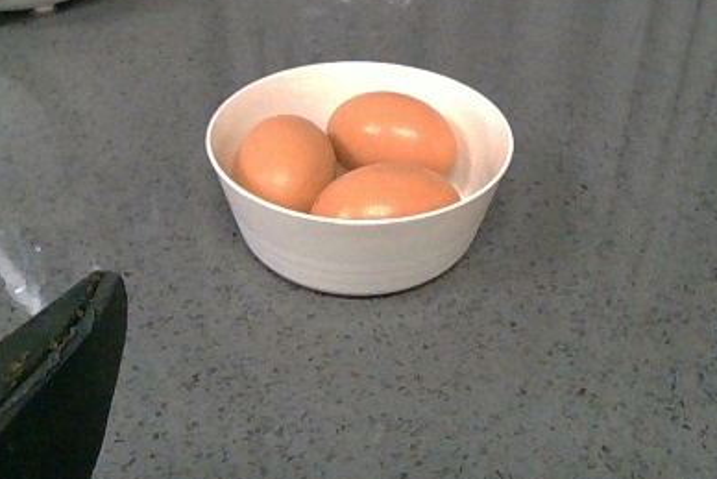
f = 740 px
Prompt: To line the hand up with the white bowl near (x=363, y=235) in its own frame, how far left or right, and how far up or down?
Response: Shift 0.5 centimetres left and 8.1 centimetres down.

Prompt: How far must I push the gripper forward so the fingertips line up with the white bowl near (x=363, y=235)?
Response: The white bowl near (x=363, y=235) is 11.6 centimetres ahead.

